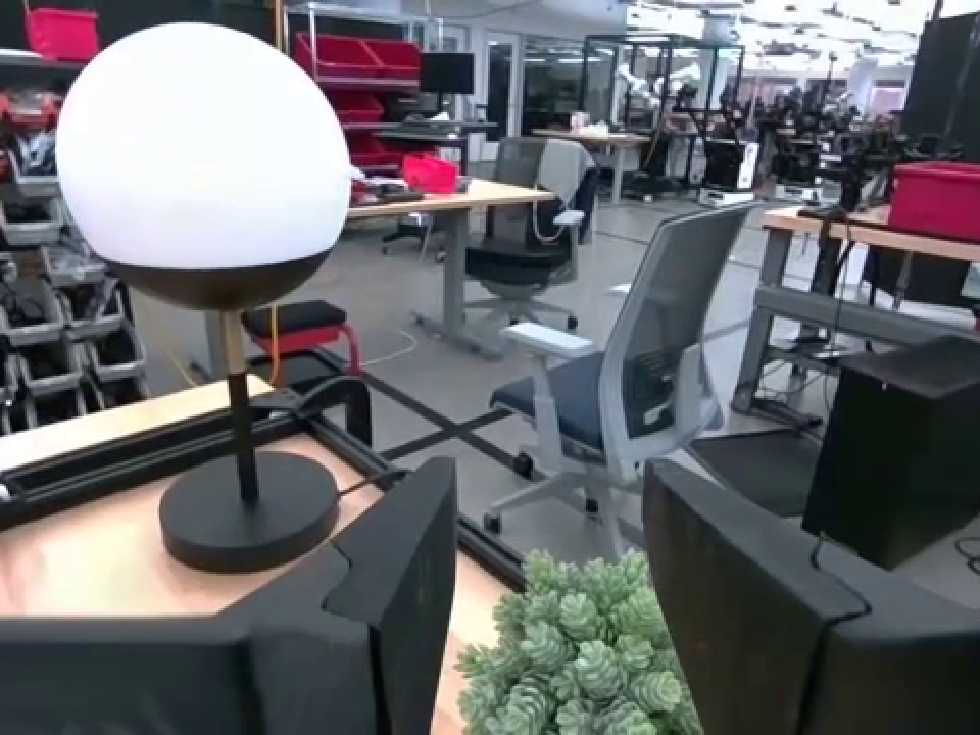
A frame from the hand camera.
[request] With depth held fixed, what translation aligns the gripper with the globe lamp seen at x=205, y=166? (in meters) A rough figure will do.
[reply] Left by 0.18 metres, then up by 0.03 metres.
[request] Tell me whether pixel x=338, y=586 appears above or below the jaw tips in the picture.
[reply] Below.
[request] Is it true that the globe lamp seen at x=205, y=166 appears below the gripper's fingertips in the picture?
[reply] No.
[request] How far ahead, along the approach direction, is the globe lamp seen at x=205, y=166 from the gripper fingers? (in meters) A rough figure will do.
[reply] Around 0.33 metres.
